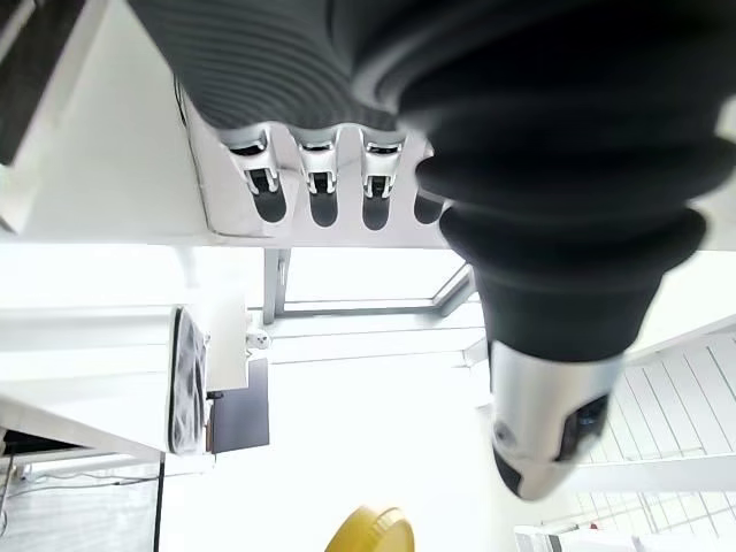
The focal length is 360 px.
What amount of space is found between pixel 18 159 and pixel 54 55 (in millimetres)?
93

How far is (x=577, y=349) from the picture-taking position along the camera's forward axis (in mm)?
66

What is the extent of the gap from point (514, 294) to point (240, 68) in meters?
0.069

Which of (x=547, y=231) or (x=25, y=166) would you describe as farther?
(x=25, y=166)

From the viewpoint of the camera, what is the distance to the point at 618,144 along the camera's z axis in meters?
0.049

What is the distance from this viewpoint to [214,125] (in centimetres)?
9.7

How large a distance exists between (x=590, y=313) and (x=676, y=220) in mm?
19

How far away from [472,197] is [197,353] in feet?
2.505

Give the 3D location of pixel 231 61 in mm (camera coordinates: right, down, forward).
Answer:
(-27, -45, 69)

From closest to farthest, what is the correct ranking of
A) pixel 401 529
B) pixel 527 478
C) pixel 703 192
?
pixel 703 192 < pixel 527 478 < pixel 401 529

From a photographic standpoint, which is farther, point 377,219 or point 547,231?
point 377,219

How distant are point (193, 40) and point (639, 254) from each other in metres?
0.084

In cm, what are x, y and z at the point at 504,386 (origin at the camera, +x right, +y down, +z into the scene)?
(3.0, 2.1, 8.2)

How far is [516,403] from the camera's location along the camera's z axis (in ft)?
0.268

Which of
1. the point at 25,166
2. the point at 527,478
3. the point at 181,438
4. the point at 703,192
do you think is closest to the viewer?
the point at 703,192

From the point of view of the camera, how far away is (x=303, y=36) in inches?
2.44

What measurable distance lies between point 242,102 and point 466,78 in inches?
2.16

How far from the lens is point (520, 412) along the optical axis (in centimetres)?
8.4

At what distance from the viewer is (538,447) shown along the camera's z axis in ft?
0.292

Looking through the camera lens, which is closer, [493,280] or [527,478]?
[493,280]

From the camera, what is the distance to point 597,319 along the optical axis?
6.1cm

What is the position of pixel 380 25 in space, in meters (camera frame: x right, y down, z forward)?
(0.001, -0.040, 0.053)

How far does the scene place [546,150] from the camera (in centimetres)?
5.2
